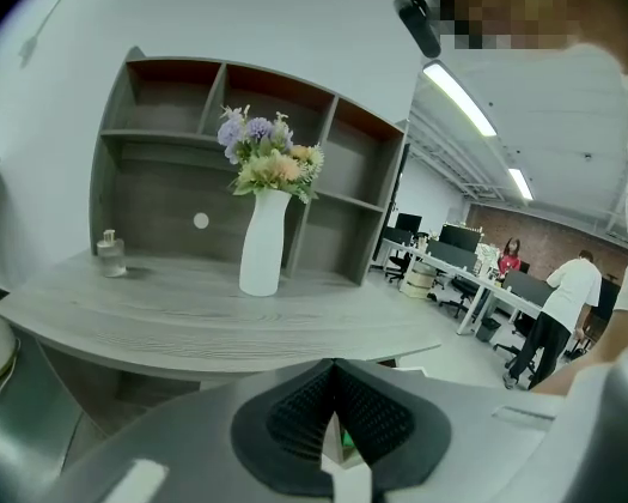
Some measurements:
how far away is the surface at [453, 129] from the camera in this shot
Answer:
206.8 centimetres
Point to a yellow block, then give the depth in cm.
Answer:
not in the image
Which is the far one, the surface at [219, 282] or the surface at [404, 165]?
Answer:
the surface at [404, 165]
Find a grey desk and give the pixel.
Answer:
[190, 317]
